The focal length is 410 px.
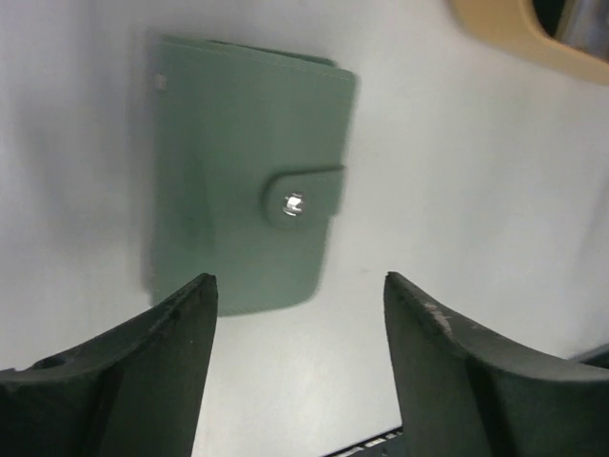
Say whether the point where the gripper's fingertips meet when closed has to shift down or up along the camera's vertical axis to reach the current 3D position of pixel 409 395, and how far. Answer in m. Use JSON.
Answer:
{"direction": "down", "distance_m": 0.026}

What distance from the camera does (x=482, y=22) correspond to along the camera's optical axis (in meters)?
0.184

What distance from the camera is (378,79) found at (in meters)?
0.191

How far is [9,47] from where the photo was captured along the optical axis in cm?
12.2

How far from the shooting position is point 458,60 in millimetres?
211

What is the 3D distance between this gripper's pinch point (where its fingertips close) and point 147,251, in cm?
6.5

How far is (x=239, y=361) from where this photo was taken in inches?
8.40

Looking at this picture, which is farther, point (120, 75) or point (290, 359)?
point (290, 359)

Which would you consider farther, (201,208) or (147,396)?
(201,208)

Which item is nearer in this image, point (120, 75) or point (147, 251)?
point (120, 75)

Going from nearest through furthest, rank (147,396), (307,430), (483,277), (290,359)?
(147,396) → (290,359) → (307,430) → (483,277)

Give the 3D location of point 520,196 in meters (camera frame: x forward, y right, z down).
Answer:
(0.284, 0.150, -0.022)

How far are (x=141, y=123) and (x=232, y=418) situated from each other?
164mm

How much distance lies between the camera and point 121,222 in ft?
0.517

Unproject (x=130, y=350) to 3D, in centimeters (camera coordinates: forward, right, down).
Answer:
(7.9, -3.4, 2.4)

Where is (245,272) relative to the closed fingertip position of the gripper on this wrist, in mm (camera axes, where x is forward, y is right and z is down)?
(22, -22, -1)

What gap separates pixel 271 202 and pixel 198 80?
0.051 metres

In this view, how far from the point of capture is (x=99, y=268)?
0.525 ft

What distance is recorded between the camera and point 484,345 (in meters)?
0.081

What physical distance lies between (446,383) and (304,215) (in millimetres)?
102

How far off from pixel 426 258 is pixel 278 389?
0.120 meters

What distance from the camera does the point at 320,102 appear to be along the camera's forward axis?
16.0 cm

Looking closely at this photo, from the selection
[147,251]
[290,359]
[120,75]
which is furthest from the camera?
[290,359]

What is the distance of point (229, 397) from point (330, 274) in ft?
0.279

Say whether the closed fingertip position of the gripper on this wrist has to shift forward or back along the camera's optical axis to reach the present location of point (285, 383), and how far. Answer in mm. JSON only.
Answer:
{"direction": "forward", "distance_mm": 88}

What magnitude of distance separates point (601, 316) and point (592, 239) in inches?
5.40

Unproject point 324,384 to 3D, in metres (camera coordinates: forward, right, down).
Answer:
(0.254, 0.012, 0.096)
